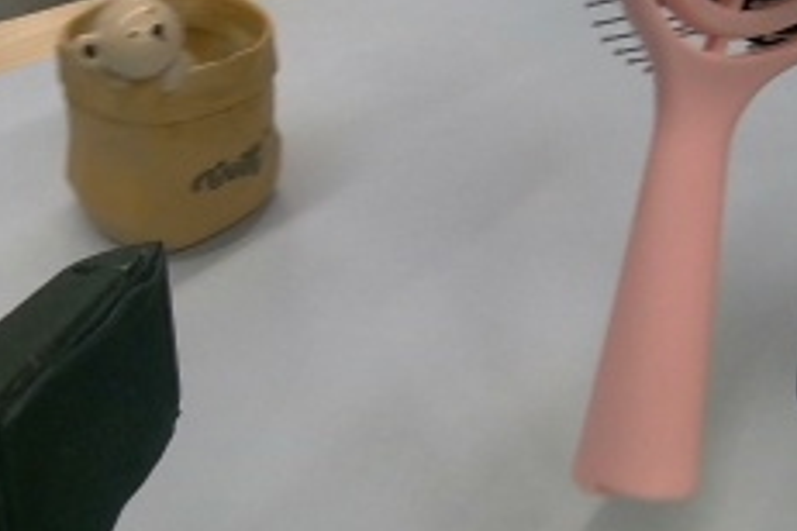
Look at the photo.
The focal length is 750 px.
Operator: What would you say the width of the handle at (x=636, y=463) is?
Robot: Measured across, the handle at (x=636, y=463) comes to 2.2 centimetres.
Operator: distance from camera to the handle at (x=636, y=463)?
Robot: In camera coordinates, the handle at (x=636, y=463) has a depth of 16.8 centimetres.
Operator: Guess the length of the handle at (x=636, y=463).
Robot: Tip to tip, the handle at (x=636, y=463) measures about 9.3 centimetres.
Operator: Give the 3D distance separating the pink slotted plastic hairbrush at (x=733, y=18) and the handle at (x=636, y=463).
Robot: The segment joining the pink slotted plastic hairbrush at (x=733, y=18) and the handle at (x=636, y=463) has a length of 10.1 centimetres.
